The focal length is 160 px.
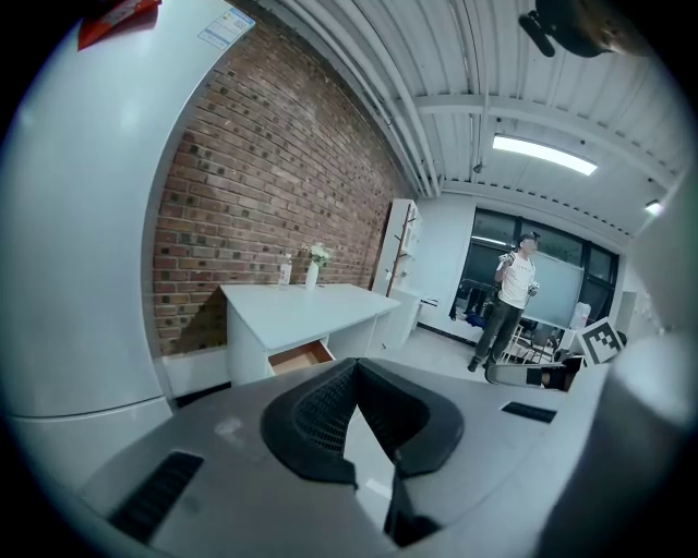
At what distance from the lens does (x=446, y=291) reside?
102.91 inches

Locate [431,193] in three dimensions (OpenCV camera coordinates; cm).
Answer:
(141.6, -148.2, 252.1)

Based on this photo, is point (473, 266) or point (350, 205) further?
point (473, 266)

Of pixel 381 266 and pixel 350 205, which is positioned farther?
pixel 381 266

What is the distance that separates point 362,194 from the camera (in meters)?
1.49

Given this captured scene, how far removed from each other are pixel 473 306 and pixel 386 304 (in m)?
2.43

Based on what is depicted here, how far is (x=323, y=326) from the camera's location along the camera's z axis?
63.6 cm

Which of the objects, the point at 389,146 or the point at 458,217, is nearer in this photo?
the point at 389,146

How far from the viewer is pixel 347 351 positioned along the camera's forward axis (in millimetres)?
1251

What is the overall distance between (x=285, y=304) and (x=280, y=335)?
0.908 ft

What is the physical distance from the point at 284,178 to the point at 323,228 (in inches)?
18.57

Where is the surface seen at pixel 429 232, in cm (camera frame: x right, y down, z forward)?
(141.8, -81.7, 273.9)

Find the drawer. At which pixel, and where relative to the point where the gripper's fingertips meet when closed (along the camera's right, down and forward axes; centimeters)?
(299,356), offset (-24.3, 31.2, 58.6)

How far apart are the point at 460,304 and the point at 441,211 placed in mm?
1734

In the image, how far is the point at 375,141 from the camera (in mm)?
1387

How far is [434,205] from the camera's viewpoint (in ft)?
8.79

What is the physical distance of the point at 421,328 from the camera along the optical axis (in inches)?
109.45

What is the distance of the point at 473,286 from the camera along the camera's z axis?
2.58m

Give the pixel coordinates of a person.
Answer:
(510,301)
